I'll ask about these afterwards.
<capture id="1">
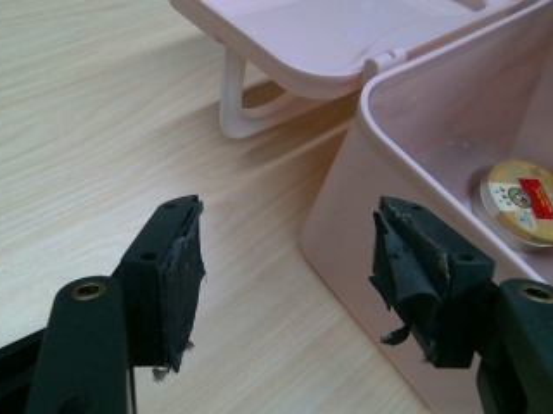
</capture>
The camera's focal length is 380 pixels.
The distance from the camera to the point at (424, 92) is 21 centimetres.
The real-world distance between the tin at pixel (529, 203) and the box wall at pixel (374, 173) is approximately 19 centimetres.
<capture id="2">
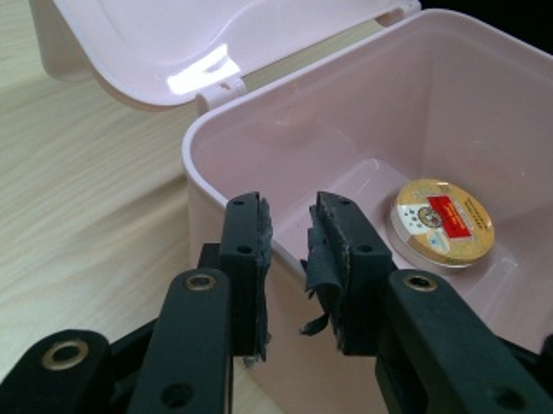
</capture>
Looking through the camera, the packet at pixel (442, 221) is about 26 centimetres away.
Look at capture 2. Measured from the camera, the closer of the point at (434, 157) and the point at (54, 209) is the point at (54, 209).
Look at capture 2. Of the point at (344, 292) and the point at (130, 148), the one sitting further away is the point at (130, 148).
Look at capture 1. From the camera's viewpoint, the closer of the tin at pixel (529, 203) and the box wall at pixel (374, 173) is the box wall.
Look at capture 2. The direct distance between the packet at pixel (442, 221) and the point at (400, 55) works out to 11 centimetres.
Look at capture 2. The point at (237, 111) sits 15 centimetres from the camera.
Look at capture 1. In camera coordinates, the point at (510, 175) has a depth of 29 centimetres.
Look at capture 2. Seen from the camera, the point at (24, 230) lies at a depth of 23 centimetres.
